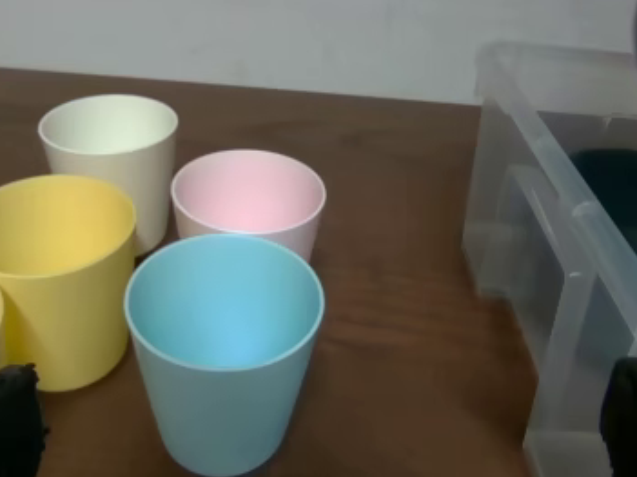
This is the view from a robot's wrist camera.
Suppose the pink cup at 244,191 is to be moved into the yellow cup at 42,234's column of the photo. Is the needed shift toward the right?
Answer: No
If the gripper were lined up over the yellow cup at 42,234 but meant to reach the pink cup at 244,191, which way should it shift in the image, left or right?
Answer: Right
